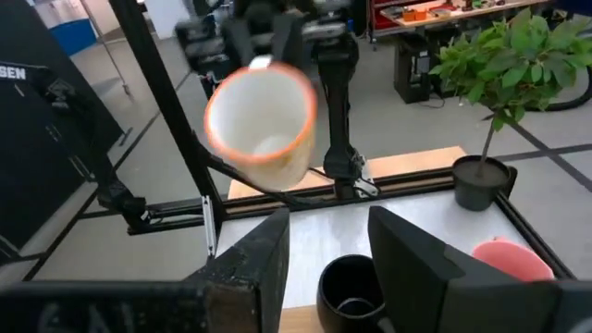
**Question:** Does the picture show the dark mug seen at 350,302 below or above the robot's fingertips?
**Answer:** below

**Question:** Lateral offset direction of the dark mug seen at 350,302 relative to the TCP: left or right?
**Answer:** right

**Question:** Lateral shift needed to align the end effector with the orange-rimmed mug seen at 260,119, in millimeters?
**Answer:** 42 millimeters to the left

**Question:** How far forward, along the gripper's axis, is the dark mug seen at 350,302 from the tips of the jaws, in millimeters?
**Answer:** 238 millimeters

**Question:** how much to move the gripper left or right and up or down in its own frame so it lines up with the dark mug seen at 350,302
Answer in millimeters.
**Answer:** 65 millimeters to the right, 277 millimeters down

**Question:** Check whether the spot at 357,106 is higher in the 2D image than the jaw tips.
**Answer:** yes

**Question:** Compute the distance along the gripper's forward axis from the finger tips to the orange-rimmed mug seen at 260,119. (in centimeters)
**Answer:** 15.5 centimeters

